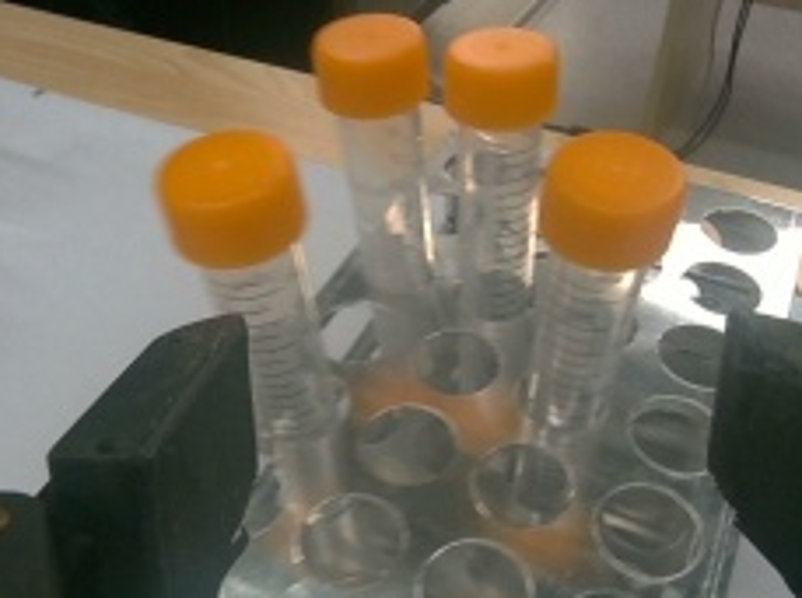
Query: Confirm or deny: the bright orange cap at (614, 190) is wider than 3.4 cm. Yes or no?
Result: no
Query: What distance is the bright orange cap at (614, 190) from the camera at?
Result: 10.9 cm
